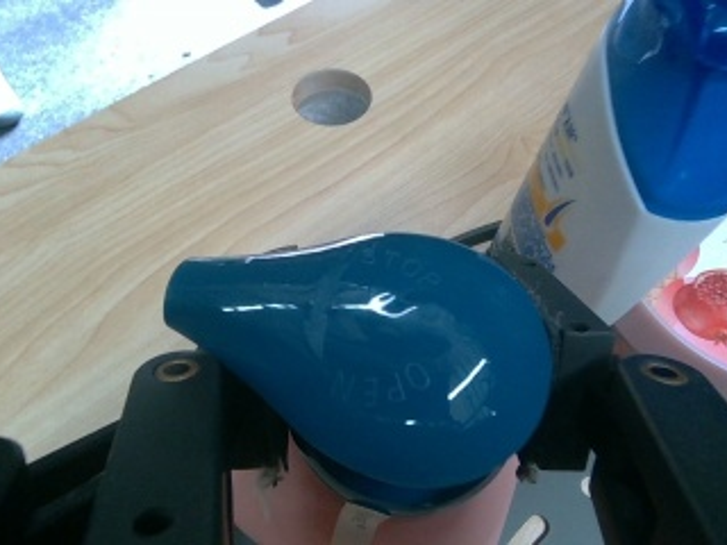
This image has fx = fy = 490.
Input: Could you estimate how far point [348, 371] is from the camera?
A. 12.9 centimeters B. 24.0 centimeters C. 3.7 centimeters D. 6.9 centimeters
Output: D
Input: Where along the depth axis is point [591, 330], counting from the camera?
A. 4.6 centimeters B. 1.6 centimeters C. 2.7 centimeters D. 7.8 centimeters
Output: D
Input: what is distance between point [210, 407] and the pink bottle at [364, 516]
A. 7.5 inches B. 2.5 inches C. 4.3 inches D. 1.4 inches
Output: D
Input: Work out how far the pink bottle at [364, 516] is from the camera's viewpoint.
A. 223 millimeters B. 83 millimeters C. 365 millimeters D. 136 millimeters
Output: B
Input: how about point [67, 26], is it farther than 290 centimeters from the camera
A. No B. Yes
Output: A
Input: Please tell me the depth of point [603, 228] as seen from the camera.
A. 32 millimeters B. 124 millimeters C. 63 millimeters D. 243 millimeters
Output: B
